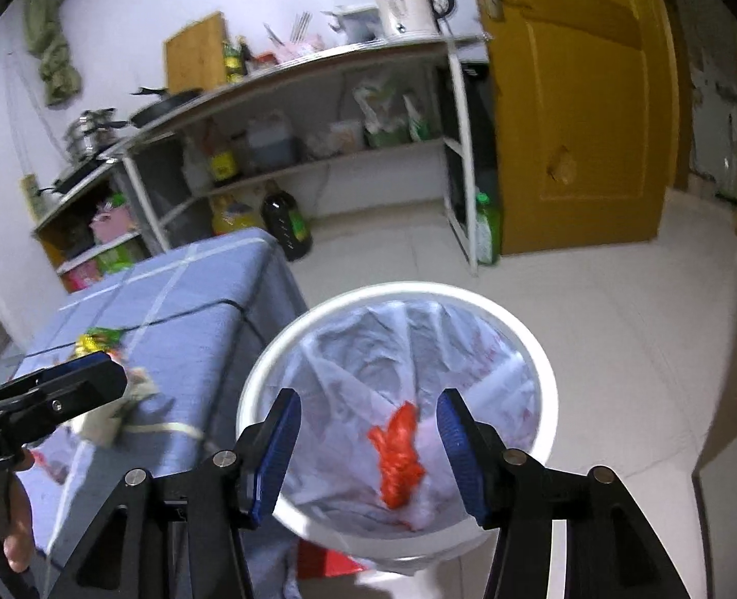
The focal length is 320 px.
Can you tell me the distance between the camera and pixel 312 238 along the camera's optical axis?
138.1 centimetres

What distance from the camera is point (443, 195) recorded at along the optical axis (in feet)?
4.212

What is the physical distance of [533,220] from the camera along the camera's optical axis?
0.935 meters

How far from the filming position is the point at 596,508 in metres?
0.047

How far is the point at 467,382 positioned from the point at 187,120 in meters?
1.103

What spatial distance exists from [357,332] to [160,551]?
0.944 ft

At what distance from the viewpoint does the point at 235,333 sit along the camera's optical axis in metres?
0.300

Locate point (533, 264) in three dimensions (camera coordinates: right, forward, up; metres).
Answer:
(0.553, 0.964, 0.122)

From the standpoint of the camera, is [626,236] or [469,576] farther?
[626,236]

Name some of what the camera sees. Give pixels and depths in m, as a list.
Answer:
- crumpled red plastic bag (398, 460): 0.288 m
- metal shelf rack (316, 157): 1.030 m
- white round bin (398, 287): 0.313 m
- yellow wooden door (574, 125): 0.729 m

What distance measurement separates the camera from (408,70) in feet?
3.031

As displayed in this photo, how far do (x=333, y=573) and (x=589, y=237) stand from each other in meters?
1.239

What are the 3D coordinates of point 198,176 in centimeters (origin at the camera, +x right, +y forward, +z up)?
(-65.5, 103.7, 48.3)

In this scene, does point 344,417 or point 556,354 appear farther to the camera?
point 556,354

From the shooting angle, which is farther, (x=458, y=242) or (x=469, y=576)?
(x=458, y=242)

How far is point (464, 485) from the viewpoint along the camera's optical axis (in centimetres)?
7.6

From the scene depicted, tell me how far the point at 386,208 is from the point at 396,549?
1303 mm

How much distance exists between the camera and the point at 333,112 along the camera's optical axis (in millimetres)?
1070
